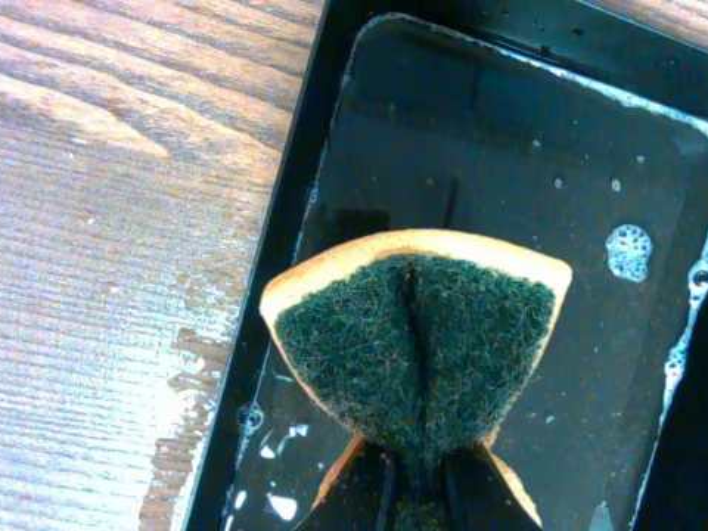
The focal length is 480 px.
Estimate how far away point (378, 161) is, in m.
0.186
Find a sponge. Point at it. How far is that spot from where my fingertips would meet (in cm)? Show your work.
Where the fingertips would meet: pixel (413, 436), depth ≈ 9.5 cm
Sponge: pixel (412, 316), depth ≈ 8.4 cm
Ahead = object depth - fingertip depth = 8.4 - 9.5 = -1.1 cm
Right of the fingertips ≈ 0.0 cm
Down from the fingertips ≈ -2.5 cm
Total distance = √(ahead² + right² + down²) = √((-1.1)² + 0.0² + (-2.5)²) = 2.7 cm
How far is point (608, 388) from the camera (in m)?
0.206
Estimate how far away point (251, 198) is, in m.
0.182
